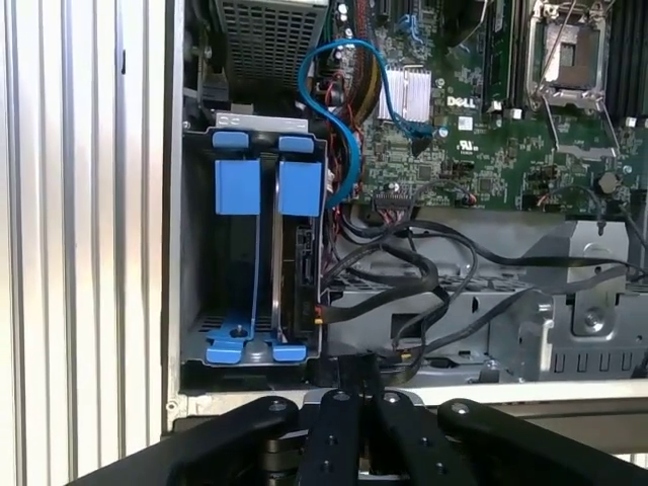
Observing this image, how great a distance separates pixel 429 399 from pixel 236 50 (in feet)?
0.729

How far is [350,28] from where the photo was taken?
0.889 ft

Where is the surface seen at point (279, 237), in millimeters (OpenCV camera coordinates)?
(-22, -6, 205)

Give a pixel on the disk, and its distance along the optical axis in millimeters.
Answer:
[302,266], 206 millimeters

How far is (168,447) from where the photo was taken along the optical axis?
9.3 centimetres

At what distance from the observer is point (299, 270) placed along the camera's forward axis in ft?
0.676

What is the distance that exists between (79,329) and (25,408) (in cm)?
7.4

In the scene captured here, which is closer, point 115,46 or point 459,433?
point 459,433

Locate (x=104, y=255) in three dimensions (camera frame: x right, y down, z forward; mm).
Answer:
(-177, 6, 323)

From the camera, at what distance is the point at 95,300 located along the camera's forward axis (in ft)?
1.059

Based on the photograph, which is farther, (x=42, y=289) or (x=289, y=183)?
(x=42, y=289)

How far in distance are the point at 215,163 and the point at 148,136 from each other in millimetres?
167

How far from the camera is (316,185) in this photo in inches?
7.81

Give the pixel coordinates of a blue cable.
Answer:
(343, 128)

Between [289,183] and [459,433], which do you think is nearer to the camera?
[459,433]

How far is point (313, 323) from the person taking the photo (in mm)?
204

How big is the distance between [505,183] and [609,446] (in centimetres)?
22.3

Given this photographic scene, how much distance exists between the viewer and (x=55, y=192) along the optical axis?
313mm

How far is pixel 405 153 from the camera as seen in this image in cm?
34.5
